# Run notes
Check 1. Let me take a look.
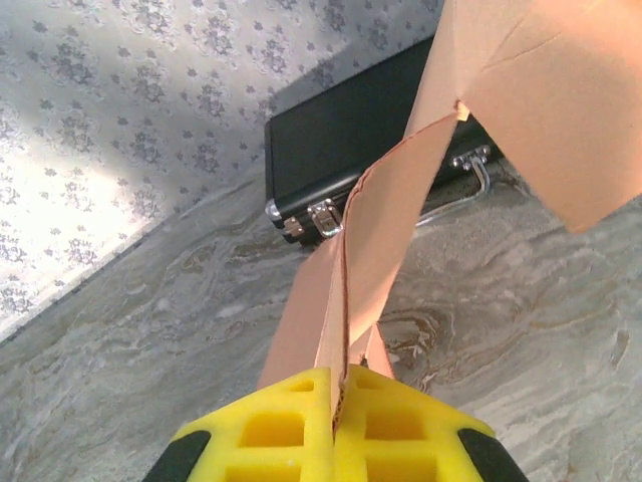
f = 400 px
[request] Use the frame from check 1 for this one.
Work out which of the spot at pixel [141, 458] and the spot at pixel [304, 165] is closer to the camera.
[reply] spot at pixel [141, 458]
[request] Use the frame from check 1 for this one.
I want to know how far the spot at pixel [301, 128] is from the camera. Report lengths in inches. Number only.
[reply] 18.0
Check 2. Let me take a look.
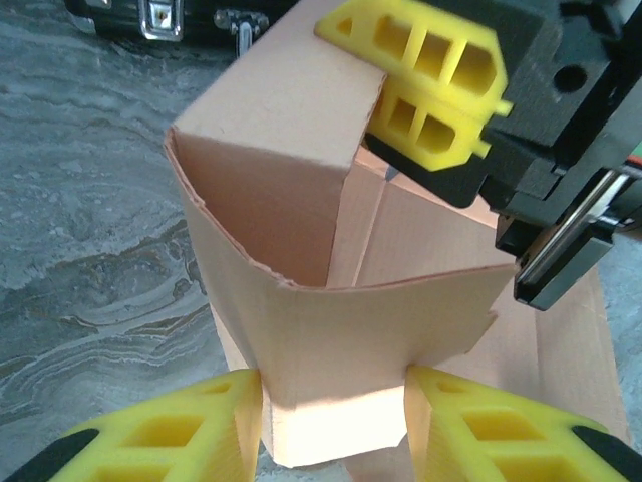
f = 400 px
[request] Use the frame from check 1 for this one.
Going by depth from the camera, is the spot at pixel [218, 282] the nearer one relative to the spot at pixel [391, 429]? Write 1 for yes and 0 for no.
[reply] 0
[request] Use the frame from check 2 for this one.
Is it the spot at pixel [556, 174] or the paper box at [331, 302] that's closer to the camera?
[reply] paper box at [331, 302]
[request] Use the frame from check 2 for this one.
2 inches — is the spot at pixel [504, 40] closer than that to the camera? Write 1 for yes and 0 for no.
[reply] 0
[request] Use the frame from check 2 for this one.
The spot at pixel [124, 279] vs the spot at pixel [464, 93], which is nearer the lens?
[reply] spot at pixel [464, 93]
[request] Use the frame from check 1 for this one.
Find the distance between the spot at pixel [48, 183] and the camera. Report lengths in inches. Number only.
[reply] 20.7
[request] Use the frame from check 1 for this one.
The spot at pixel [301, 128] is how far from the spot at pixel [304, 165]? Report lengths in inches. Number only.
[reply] 3.0
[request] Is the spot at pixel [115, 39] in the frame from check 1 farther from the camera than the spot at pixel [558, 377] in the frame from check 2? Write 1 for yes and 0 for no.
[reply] 1
